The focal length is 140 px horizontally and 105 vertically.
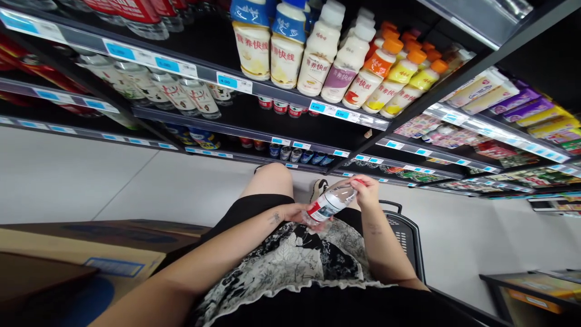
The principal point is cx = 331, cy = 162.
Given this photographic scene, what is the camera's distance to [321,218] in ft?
1.070

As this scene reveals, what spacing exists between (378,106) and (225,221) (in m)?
0.611

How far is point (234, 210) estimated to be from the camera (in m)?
0.395

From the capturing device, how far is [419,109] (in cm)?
41.4

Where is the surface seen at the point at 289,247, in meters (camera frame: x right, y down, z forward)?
(-0.086, 0.233, 0.298)

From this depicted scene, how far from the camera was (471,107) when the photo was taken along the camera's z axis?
420mm

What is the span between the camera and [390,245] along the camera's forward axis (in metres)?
0.315

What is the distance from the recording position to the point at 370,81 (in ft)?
1.144

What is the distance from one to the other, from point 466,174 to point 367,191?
1.149 m

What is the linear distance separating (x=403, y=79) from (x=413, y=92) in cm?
6.3

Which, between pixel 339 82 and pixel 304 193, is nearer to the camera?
pixel 339 82

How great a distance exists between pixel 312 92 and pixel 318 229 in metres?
0.469

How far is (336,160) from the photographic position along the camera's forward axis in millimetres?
923

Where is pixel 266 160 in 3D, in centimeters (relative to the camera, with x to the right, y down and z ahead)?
(-44.7, -1.4, 99.6)

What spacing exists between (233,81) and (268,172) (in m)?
0.331

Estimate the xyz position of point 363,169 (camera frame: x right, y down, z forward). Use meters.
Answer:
(0.265, 0.086, 1.164)

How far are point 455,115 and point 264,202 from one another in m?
0.664

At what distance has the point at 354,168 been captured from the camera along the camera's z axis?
44.90 inches

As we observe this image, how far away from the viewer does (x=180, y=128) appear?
0.675 m
